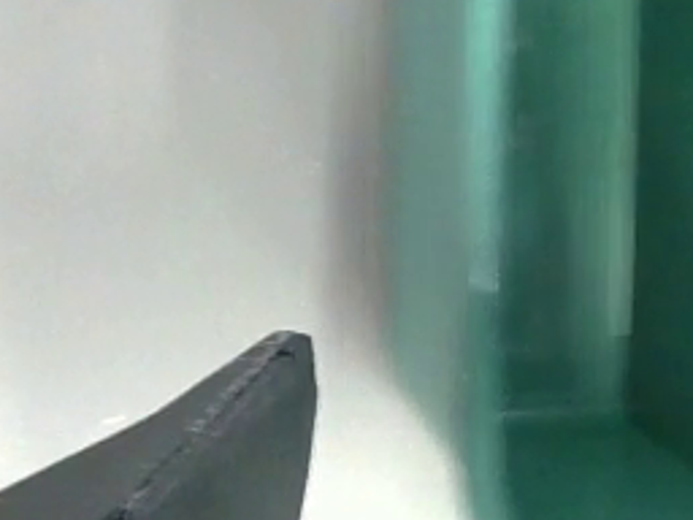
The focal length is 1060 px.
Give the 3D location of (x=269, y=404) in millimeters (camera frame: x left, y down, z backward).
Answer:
(9, 17, -129)

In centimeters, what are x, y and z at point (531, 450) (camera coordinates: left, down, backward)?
(-3.9, 4.0, -21.8)

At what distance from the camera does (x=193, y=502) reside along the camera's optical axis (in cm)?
10.2

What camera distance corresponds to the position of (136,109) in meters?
0.21

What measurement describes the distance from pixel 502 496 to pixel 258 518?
0.04 m

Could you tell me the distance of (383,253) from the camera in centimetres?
22.3

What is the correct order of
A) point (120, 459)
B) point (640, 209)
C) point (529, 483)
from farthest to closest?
point (640, 209) → point (529, 483) → point (120, 459)

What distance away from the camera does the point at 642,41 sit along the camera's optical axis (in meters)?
0.23

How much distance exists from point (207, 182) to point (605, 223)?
8.7cm

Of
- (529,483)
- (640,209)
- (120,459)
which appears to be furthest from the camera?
(640,209)

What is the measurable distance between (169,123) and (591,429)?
4.37 inches

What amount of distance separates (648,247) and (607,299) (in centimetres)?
1.5

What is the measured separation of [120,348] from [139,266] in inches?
0.64

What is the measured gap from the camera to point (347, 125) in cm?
21.9

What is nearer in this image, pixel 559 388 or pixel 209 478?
pixel 209 478

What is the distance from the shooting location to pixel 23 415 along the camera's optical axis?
21.3 centimetres

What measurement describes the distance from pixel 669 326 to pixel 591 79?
2.24 inches

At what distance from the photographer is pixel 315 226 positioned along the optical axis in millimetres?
220

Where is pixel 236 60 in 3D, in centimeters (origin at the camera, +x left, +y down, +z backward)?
(2.1, -3.9, -21.4)

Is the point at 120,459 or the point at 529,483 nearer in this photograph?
the point at 120,459

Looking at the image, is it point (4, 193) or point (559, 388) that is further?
point (559, 388)

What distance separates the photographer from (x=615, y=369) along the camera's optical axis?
236mm

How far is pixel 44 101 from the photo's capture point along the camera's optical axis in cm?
20.7
